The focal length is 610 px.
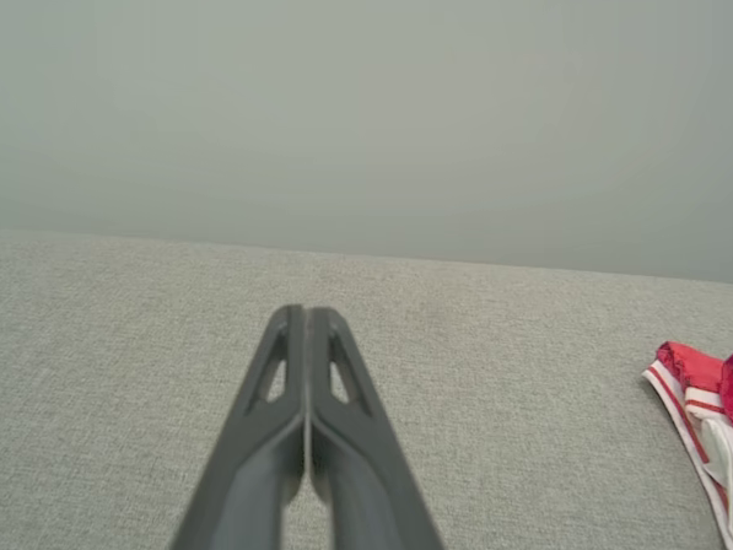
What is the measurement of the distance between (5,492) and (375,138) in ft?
1.684

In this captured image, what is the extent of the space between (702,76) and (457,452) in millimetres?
506

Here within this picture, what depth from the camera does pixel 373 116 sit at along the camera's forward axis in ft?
2.141

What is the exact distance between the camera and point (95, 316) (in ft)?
1.198

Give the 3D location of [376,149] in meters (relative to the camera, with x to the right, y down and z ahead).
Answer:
(0.009, -0.139, 0.672)

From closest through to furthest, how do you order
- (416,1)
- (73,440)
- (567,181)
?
(73,440) < (416,1) < (567,181)

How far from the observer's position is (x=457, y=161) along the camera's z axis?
2.209 feet

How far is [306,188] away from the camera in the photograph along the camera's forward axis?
701 millimetres

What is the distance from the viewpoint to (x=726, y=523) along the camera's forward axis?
0.910 feet

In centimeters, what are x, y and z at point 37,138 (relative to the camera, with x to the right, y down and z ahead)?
(-40.2, -16.8, 68.8)

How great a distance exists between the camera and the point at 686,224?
0.697 metres

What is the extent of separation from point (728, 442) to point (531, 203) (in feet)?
1.417

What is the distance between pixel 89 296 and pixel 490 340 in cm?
26.4

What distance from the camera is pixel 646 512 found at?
27.9 centimetres

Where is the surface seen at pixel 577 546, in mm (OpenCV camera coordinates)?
(85, 111, 259)

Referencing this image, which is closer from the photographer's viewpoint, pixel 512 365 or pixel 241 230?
pixel 512 365

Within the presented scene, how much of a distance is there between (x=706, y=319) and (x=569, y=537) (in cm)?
24.2

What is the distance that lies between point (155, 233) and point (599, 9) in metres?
0.550

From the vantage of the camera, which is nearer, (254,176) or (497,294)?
(497,294)

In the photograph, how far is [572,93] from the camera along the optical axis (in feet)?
2.071

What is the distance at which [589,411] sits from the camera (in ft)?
1.090

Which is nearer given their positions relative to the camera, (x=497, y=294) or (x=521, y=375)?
(x=521, y=375)

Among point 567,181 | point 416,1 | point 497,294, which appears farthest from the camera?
point 567,181
